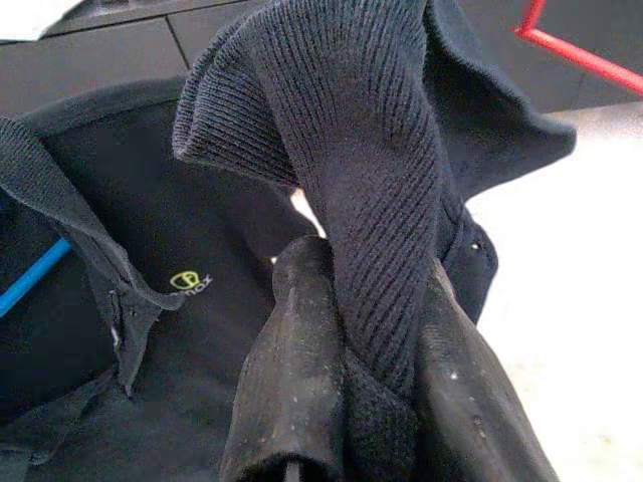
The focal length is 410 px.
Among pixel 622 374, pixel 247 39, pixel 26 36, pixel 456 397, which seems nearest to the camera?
pixel 456 397

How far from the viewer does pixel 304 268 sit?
0.071 m

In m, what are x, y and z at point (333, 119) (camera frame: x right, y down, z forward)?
(0.001, -0.021, 0.071)

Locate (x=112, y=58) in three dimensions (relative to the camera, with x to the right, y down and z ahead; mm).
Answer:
(-384, -326, 725)

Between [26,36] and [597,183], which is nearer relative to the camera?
[26,36]

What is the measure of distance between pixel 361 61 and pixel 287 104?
0.62 inches

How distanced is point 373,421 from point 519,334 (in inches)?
35.25

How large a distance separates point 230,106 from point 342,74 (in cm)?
2.5

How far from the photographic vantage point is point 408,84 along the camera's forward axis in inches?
2.53

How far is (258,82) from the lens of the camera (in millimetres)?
78

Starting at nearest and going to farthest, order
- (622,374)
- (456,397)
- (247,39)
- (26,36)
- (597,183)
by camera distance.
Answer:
(456,397) → (247,39) → (26,36) → (622,374) → (597,183)

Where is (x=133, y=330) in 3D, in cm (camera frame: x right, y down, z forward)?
(-14.0, 6.6, 29.4)

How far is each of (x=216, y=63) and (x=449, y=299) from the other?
63 millimetres

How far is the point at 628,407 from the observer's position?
0.739 m

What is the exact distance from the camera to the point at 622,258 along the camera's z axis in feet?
2.959

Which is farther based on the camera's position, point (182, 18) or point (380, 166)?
point (182, 18)

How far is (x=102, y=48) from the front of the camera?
2.334ft

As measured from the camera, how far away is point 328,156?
7.3 centimetres

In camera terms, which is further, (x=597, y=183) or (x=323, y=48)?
(x=597, y=183)

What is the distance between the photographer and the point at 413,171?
62 millimetres

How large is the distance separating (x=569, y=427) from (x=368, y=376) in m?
0.867

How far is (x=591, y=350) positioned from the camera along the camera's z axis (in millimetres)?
802

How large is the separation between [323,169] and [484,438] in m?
0.049
